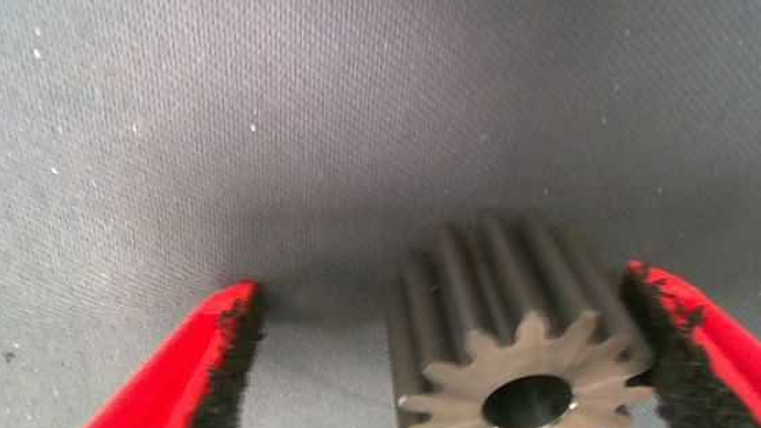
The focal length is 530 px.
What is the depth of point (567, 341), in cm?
7.5
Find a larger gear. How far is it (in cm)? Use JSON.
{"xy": [518, 348], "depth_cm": 7.4}
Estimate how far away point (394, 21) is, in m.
0.077
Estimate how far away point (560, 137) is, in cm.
9.2
